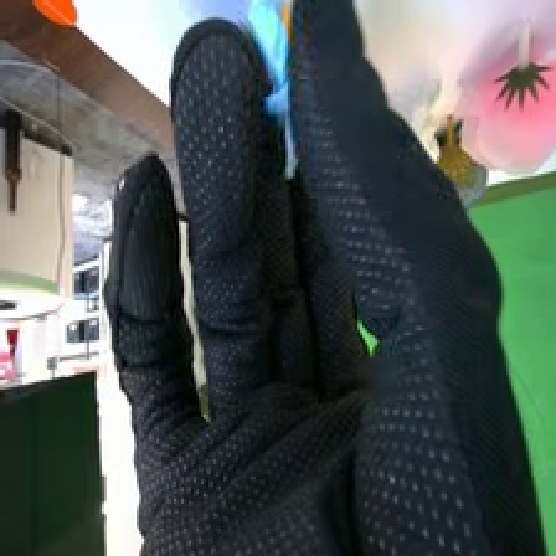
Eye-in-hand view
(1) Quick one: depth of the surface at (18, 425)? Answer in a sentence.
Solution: From the viewpoint of this photo, the surface at (18, 425) is 46.6 cm away.
